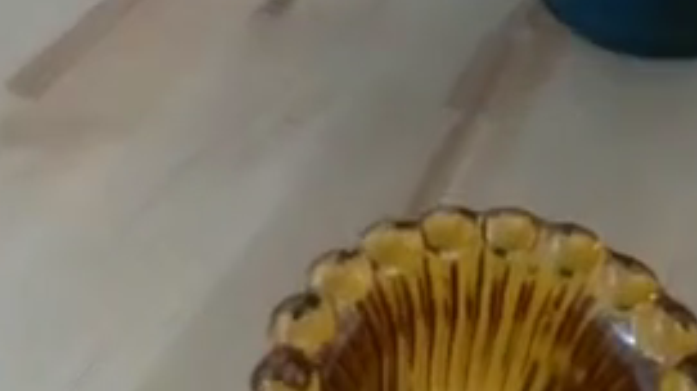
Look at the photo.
what depth is point <567, 245> at
Round it. Answer in a sentence. -> Its depth is about 8 cm.
Which is the far one, point <567, 45> or point <549, 199>? Answer in a sentence. -> My answer is point <567, 45>.
What's the depth of point <1, 91> in this frame? Round it. Tell me briefly. -> 23 cm.
What's the distance from my viewpoint to point <261, 281>? Round it. Tell me briefly. -> Roughly 19 cm from the viewpoint.
How far back from the lens is point <153, 140>? Round it. Tell me briefly. -> Maybe 22 cm.
Using depth, how far is point <567, 45> from point <549, 199>? Round it. Tell me briefly. -> About 6 cm apart.
Need depth of point <109, 338> from the camera. Round it. Answer in a sentence. -> Its depth is about 18 cm.
How much distance lies between point <261, 281> and point <1, 91>, point to point? Round it. Tell me briefly. -> Best guess: 10 cm.
